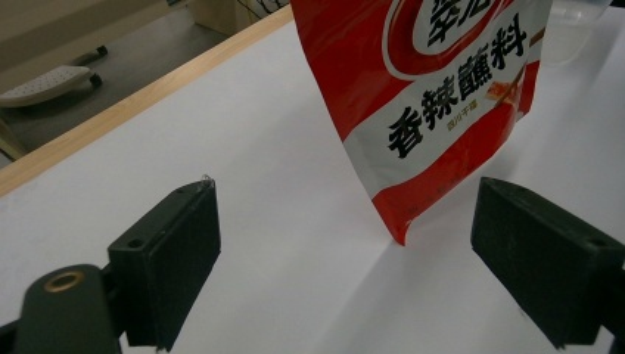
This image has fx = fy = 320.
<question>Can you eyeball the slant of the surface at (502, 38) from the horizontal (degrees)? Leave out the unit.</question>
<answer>75</answer>
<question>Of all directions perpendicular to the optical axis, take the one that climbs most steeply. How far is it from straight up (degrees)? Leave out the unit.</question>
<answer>50</answer>
